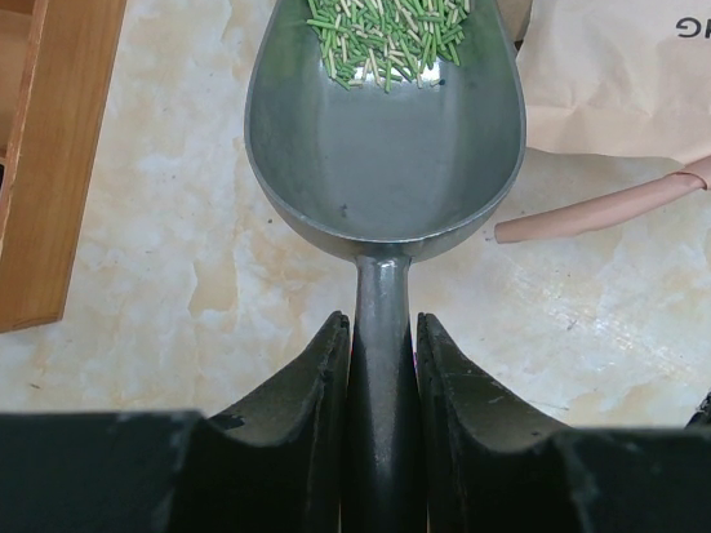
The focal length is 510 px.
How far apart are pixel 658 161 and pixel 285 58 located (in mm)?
177

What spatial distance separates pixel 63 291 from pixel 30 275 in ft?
0.091

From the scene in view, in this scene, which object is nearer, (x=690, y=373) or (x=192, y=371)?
(x=690, y=373)

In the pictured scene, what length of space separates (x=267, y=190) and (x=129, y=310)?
0.646 ft

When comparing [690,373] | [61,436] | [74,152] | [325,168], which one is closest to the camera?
[61,436]

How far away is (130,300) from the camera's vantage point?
29.6 centimetres

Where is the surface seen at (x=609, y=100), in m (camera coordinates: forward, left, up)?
(0.149, -0.078, 0.051)

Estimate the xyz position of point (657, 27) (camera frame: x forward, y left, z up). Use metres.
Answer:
(0.144, -0.091, 0.072)

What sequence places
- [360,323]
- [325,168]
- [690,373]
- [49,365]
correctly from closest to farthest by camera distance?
1. [360,323]
2. [325,168]
3. [690,373]
4. [49,365]

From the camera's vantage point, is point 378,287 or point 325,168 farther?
point 325,168

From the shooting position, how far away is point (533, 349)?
246mm

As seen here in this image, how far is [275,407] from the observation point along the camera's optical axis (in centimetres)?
8.3

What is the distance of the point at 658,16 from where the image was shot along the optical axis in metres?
0.144

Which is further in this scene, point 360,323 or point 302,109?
point 302,109

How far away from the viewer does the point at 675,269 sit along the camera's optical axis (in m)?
0.229

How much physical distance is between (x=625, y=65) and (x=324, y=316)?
0.180 metres

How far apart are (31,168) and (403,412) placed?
0.240 m

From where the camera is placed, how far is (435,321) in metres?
0.140

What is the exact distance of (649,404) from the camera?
235 mm

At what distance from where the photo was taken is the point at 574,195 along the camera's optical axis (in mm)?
238

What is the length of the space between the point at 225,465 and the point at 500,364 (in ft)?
0.743

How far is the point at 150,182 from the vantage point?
29.0 cm

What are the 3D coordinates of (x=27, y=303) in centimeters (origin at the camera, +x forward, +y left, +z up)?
(28.0, 17.7, -2.0)
